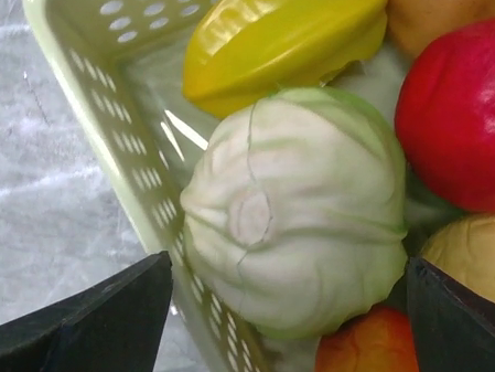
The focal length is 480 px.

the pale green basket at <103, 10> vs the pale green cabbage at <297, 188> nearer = pale green cabbage
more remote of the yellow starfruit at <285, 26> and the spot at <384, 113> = spot at <384, 113>
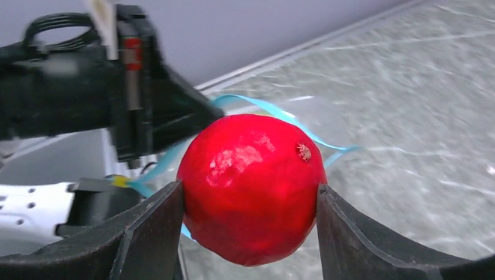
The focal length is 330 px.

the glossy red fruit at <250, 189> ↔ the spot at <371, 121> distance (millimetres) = 419
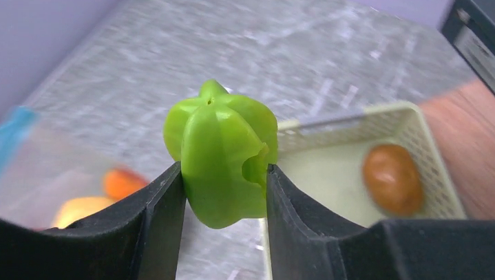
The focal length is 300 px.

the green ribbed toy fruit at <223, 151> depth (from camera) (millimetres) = 122
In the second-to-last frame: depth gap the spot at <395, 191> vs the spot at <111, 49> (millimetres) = 238
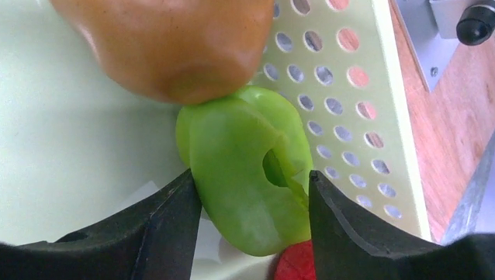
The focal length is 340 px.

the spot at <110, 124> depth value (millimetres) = 138
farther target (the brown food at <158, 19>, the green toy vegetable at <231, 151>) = green toy vegetable
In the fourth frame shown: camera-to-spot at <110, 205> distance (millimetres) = 146
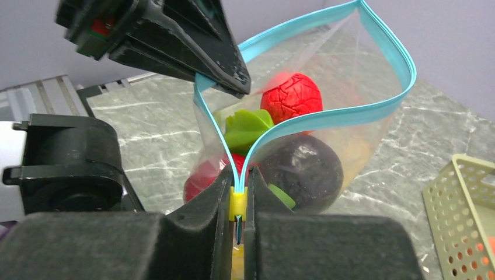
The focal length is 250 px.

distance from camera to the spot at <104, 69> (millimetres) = 483
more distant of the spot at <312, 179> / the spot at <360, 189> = spot at <360, 189>
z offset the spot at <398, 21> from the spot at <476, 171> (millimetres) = 283
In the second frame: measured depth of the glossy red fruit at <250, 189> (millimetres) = 128
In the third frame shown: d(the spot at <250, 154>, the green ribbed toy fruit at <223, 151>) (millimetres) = 12
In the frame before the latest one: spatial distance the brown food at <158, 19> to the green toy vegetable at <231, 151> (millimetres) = 54
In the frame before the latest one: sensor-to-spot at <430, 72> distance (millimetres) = 260
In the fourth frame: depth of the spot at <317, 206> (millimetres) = 112
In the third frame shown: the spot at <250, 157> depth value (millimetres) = 131
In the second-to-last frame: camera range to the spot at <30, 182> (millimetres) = 127
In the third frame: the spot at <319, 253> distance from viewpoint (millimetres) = 51
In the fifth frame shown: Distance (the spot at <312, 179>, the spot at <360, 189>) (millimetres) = 250
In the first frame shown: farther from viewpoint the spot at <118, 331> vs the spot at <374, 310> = spot at <374, 310>
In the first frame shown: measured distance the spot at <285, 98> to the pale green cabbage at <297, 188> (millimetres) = 36
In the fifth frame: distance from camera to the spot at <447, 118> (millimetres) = 555
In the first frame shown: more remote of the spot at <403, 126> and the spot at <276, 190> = spot at <403, 126>
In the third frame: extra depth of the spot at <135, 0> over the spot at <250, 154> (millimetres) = 516
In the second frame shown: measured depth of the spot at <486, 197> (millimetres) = 401
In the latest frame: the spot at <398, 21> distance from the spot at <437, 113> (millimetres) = 259
